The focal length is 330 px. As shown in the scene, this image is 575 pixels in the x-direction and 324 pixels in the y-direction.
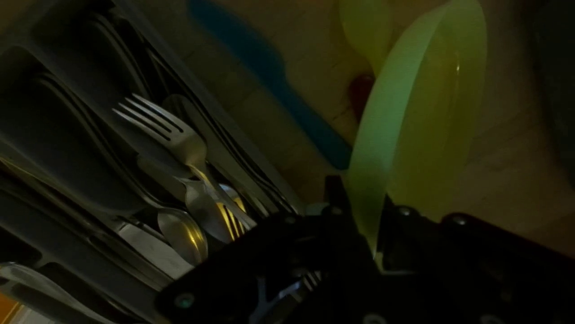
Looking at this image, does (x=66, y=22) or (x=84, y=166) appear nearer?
(x=66, y=22)

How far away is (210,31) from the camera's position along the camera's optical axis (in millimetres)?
223

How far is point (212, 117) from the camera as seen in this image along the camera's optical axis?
0.221m

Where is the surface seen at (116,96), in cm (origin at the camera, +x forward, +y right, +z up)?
(21.5, -11.3, 4.4)

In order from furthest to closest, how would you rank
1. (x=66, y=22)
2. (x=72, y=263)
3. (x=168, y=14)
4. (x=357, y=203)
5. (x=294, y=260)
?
(x=72, y=263), (x=168, y=14), (x=66, y=22), (x=357, y=203), (x=294, y=260)

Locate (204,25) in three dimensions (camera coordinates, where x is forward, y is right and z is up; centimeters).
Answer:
(22.1, -5.7, 9.2)

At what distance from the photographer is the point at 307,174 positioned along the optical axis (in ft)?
0.937

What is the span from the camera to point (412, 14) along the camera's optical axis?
224 mm

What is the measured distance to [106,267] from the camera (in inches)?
11.49

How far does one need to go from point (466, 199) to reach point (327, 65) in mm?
185

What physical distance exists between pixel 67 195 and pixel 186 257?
108 millimetres

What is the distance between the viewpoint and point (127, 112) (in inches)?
8.16

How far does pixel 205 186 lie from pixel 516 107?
0.255 meters

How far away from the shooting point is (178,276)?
0.311 meters

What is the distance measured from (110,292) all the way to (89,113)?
0.156 meters

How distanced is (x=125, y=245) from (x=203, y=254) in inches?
2.64

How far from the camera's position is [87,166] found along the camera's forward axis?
0.246 metres

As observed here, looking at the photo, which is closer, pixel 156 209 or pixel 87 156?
pixel 87 156

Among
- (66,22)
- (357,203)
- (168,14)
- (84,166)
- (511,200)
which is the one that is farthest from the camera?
(511,200)

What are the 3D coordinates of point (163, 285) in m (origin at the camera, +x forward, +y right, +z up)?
(0.318, -0.122, -0.118)

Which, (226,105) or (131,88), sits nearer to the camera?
(131,88)

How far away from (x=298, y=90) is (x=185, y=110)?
8.2 centimetres

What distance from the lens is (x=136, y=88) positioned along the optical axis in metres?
0.220
